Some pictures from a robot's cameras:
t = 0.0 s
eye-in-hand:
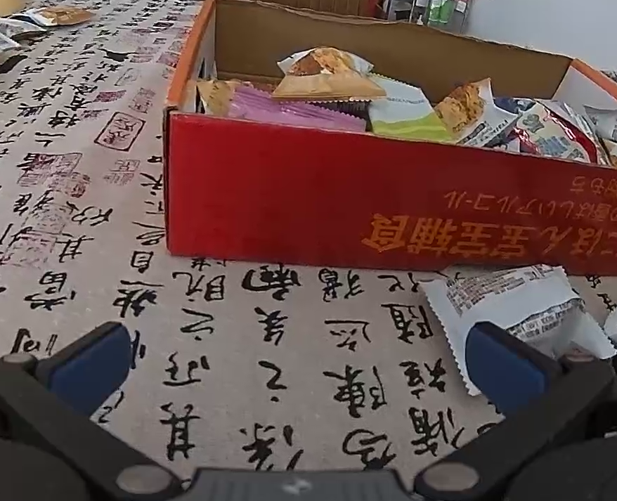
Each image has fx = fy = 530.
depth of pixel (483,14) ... 1.88 m
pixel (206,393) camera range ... 0.18 m
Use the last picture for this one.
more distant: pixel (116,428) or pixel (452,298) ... pixel (452,298)
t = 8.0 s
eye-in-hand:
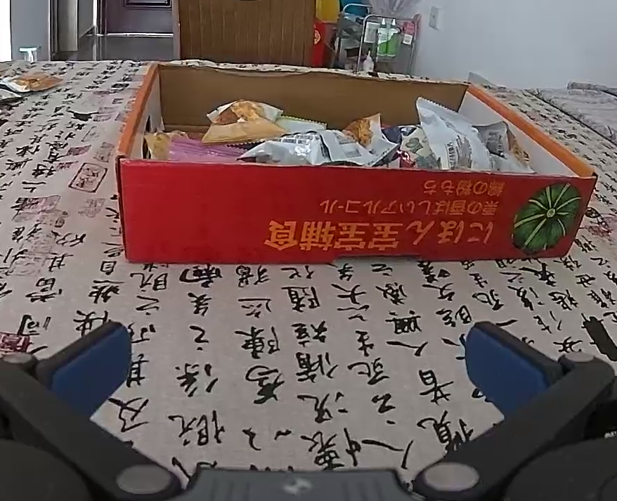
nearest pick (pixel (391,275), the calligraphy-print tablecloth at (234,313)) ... the calligraphy-print tablecloth at (234,313)
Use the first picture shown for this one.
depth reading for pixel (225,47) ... 0.39 m
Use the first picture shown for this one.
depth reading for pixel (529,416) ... 0.07 m
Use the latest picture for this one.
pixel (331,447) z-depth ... 0.22 m
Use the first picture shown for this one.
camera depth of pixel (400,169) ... 0.21 m
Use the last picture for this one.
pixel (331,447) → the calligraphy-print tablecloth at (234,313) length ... 0.10 m
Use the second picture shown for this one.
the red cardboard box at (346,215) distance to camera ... 0.32 m
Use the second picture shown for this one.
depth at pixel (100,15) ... 4.17 m
